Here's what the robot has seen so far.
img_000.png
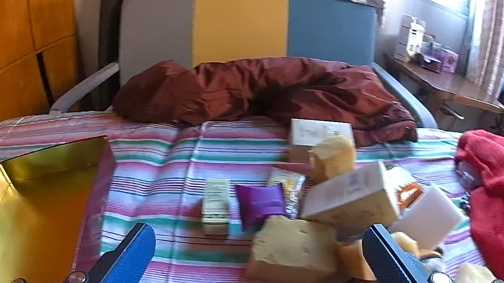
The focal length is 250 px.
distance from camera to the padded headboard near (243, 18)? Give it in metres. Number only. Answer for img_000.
0.880
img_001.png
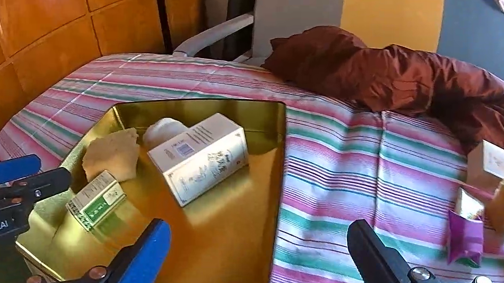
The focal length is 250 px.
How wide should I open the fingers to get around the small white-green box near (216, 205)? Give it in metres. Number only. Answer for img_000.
0.031
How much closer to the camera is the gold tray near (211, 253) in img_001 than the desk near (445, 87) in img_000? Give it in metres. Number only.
0.550
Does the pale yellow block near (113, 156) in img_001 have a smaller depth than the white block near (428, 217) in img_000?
No
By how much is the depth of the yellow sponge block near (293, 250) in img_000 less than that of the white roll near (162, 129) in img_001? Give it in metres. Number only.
0.078
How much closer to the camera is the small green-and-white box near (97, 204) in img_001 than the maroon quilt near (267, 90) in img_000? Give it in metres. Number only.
0.239
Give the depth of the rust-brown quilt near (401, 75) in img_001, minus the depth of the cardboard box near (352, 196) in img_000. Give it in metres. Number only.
0.088
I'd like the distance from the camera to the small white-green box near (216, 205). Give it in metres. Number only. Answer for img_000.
0.274
